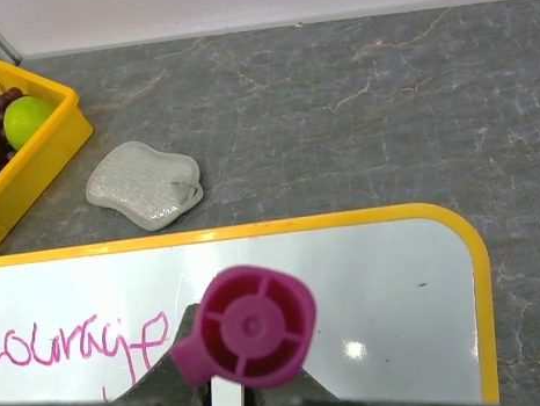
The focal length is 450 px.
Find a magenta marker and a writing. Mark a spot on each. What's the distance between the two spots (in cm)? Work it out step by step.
Magenta marker: pixel (254, 324), depth ~ 7.3 cm
Writing: pixel (92, 338), depth ~ 23.7 cm
Offset across the image ~ 8.4 cm
Depth offset = 23.7 - 7.3 = 16.4 cm
Distance = sqrt(offset across the image**2 + depth offset**2) = sqrt(8.4**2 + 16.4**2) = 18.4 cm
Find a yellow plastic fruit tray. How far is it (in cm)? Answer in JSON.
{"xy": [22, 181], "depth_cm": 55.0}
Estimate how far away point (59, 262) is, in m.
0.239
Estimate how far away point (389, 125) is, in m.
0.424
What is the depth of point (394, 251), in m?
0.175
